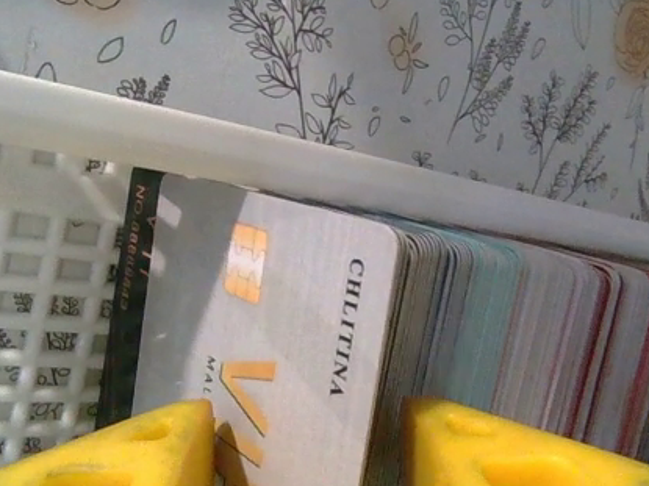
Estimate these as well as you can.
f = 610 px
<question>camera to the white credit card at (282, 303) distance pls
Reply in plain English.</question>
<answer>That's 9.5 cm.</answer>
<question>Camera-to-spot at pixel (276, 263) range? Reply in plain English.</question>
<answer>9.7 cm.</answer>
<question>How far back from the lens is the spot at pixel (219, 416)? Reply in plain English.</question>
<answer>Estimated at 10.3 cm.</answer>
<question>How far does the spot at pixel (129, 478) lie from the point of view of this shot? Reply in plain English.</question>
<answer>Roughly 7.1 cm from the viewpoint.</answer>
<question>Estimate the distance from the camera to the spot at pixel (552, 139). Reply in plain English.</question>
<answer>The spot at pixel (552, 139) sits about 18.6 cm away.</answer>
<question>From where this photo was taken, how far away is the spot at pixel (587, 407)? Reply in plain English.</question>
<answer>Around 12.2 cm.</answer>
